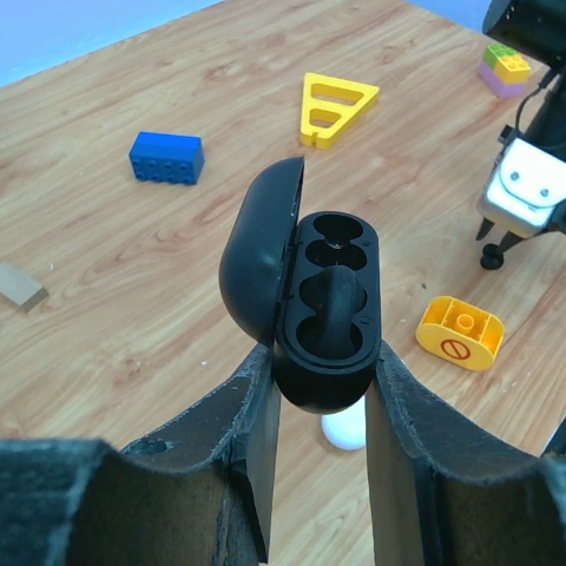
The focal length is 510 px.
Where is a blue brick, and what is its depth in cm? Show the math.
Location: (165, 153)
Opposite edges: (130, 154), (203, 161)
Size in pixels = √((203 - 130)² + (161 - 154)²) = 73 px
True size ≈ 7.1 cm
Depth = focal length · true size / size in pixels = 510 · 7.1 / 73 = 49.6 cm
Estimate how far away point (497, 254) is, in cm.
47.4
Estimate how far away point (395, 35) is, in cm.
74.4
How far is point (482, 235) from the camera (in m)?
0.449
